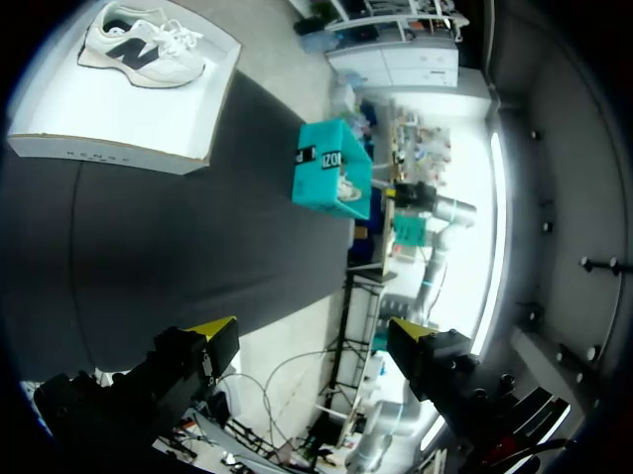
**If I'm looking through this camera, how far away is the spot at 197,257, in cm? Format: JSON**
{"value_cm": 39}

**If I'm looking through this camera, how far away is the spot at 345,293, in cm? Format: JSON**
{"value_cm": 353}

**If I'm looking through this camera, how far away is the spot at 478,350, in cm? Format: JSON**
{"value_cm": 225}

